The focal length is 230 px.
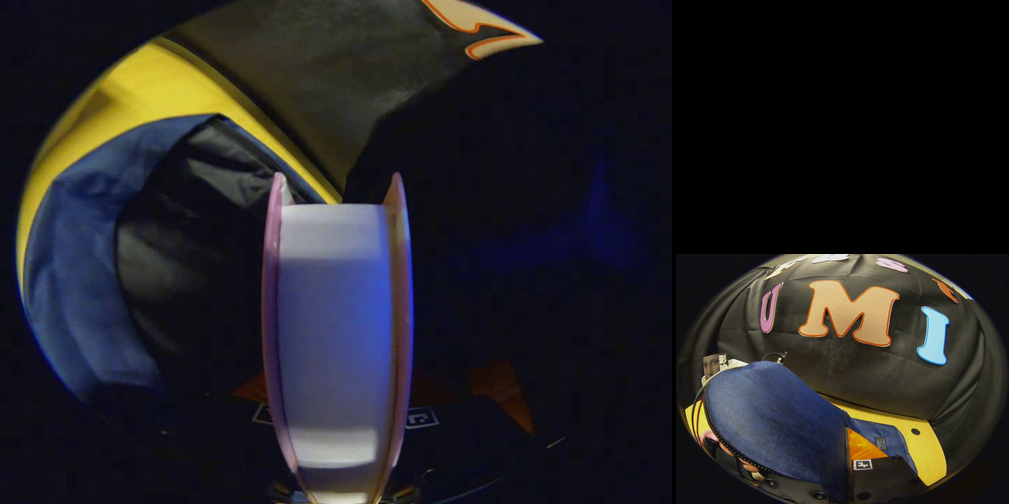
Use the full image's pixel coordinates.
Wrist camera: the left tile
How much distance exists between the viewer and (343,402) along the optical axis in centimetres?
6.1

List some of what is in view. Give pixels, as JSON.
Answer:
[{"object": "book", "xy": [336, 315]}, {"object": "blue schoolbag", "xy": [67, 266]}]

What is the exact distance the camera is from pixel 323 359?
6.4 centimetres

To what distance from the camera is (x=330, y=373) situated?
0.063m

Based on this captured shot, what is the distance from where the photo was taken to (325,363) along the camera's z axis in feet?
0.209

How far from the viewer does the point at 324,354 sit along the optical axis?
0.211 ft

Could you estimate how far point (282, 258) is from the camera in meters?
0.072

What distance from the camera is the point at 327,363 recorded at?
0.209 feet
